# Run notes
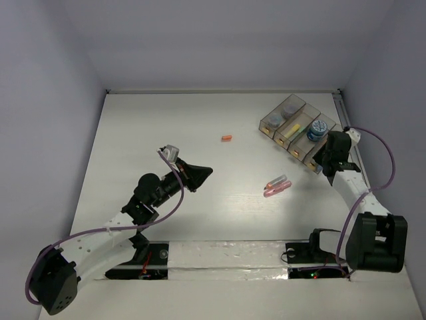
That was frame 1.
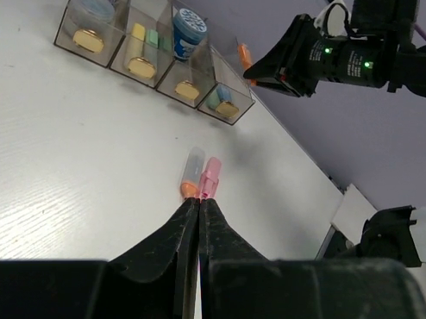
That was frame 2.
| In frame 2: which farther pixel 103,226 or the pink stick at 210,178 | The pink stick at 210,178. |
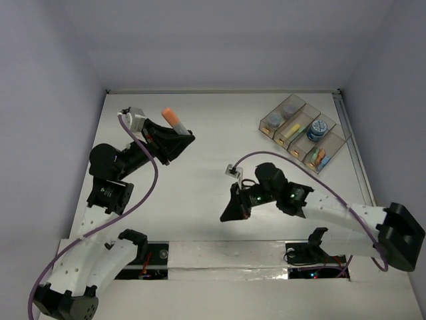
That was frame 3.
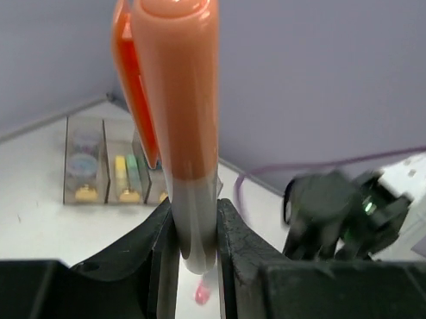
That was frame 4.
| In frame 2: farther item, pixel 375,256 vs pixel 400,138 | Pixel 400,138. |
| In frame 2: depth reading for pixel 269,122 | 28.0in. |
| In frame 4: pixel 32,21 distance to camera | 26.4in. |
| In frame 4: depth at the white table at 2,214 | 22.4in. |
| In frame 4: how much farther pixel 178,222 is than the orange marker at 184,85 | 1.7in. |
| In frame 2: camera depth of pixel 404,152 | 27.0in. |
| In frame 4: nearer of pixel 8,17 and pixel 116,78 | Pixel 8,17. |
